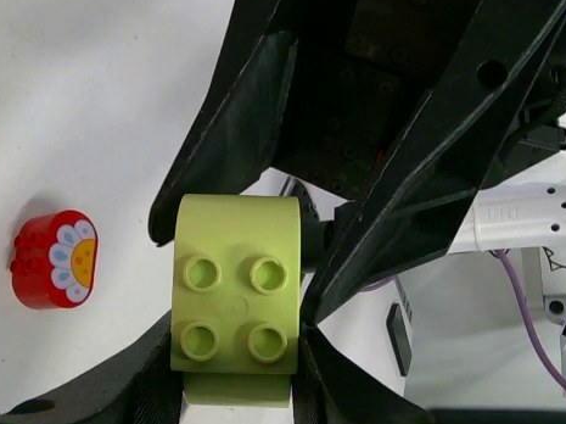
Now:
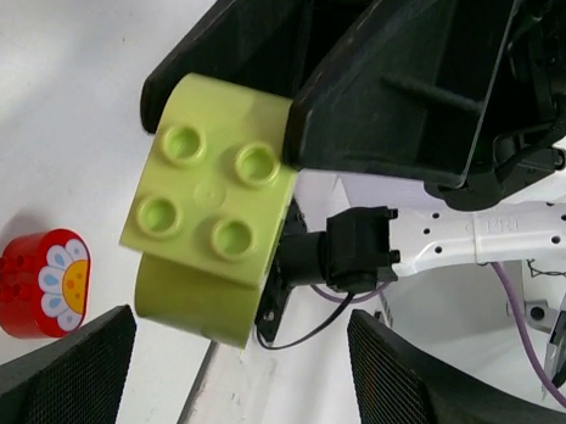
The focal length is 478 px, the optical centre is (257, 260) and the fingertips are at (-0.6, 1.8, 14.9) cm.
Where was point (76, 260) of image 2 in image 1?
[84, 239]
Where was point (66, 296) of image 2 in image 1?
[74, 271]
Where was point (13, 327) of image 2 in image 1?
[28, 297]
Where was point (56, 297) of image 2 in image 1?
[65, 271]
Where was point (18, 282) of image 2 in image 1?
[31, 256]
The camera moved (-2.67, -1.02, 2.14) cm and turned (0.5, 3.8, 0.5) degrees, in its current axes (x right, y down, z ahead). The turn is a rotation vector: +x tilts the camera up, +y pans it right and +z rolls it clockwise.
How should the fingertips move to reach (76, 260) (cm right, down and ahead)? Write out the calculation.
In image 1: (84, 239)
Lens distortion: small
Without the rotation = (84, 239) rotated by (-0.5, -3.8, -0.5) degrees = (47, 244)
Shift in x = 47 - 76 = -29 px
Pixels from centre = 47 - 257 = -210 px
Depth = (focal length * move right - pixels from centre * move ahead) / shift = (478 * (-2.67) - (-210) * 2.14) / (-29) = (-1276.26 - (-449.4)) / (-29) = -826.86 / (-29) = 28.5 cm
Right of the camera = (x - centre x) * depth / focal length = (76 - 257) * 28.5 / 478 = -10.8 cm
Down from the camera = (y - centre y) * depth / focal length = (260 - 260) * 28.5 / 478 = 0.0 cm
From the fingertips = (right, down, depth) - fingertips = (-10.8, 0.0, 28.5) - (-0.6, 1.8, 14.9) = (-10.2, -1.8, 13.6) cm
Would closing now pinch that exact spot? no
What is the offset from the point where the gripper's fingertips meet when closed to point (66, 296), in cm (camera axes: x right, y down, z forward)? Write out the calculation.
In image 1: (74, 271)
Lens distortion: small
Without the rotation = (74, 271) rotated by (-0.5, -3.8, -0.5) degrees = (37, 277)
Shift in x = 37 - 66 = -29 px
Pixels from centre = 37 - 257 = -220 px
Depth = (focal length * move right - pixels from centre * move ahead) / shift = (478 * (-2.67) - (-220) * 2.14) / (-29) = (-1276.26 - (-470.8)) / (-29) = -805.46 / (-29) = 27.8 cm
Right of the camera = (x - centre x) * depth / focal length = (66 - 257) * 27.8 / 478 = -11.1 cm
Down from the camera = (y - centre y) * depth / focal length = (296 - 260) * 27.8 / 478 = 2.1 cm
From the fingertips = (right, down, depth) - fingertips = (-11.1, 2.1, 27.8) - (-0.6, 1.8, 14.9) = (-10.5, 0.3, 12.9) cm
Would closing now pinch that exact spot? no
